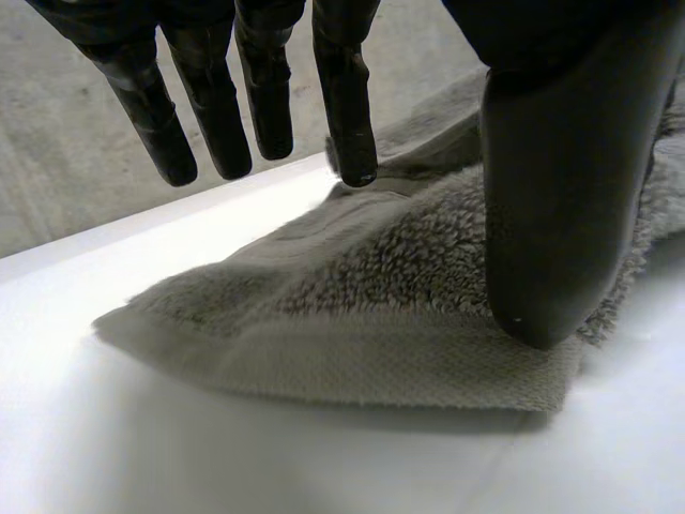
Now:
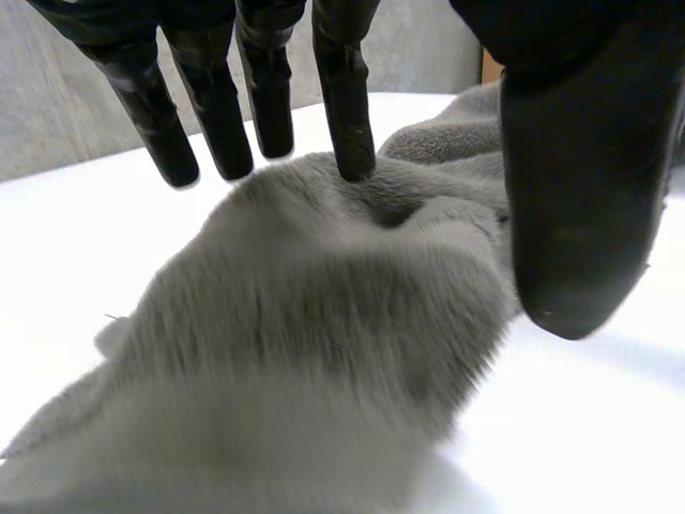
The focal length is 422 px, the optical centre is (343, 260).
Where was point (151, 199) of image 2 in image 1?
[113, 290]
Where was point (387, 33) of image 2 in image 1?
[414, 58]
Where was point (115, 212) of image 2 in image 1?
[52, 318]
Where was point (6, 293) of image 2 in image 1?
out of view
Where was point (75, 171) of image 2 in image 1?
[24, 258]
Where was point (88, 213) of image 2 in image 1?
[9, 324]
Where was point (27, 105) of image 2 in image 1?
out of view
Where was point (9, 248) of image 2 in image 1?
out of view
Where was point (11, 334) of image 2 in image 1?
out of view
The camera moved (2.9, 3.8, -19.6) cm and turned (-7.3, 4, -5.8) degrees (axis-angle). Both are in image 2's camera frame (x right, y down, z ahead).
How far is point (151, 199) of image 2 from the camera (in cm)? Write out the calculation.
Same point in image 1: (113, 290)
Lens distortion: small
Without the rotation = (113, 290) rotated by (7.3, -4, 5.8) degrees = (73, 210)
Disparity in x = 73 - 151 = -78 px
Pixels from centre = 73 - 343 = -270 px
Depth = (focal length × move right - pixels from centre × move ahead) / disparity = (422 × 2.9 - (-270) × (-19.6)) / (-78) = (1223.8 - 5292) / (-78) = -4068.2 / (-78) = 52.2 cm
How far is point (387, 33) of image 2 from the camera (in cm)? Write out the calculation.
Same point in image 1: (414, 58)
Lens distortion: small
Without the rotation = (414, 58) rotated by (7.3, -4, 5.8) degrees = (412, -2)
Disparity in y = -2 - 33 = -35 px
Pixels from centre = -2 - 260 = -262 px
Depth = (focal length × move down - pixels from centre × move ahead) / disparity = (422 × 3.8 - (-262) × (-19.6)) / (-35) = (1603.6 - 5135.2) / (-35) = -3531.6 / (-35) = 100.9 cm
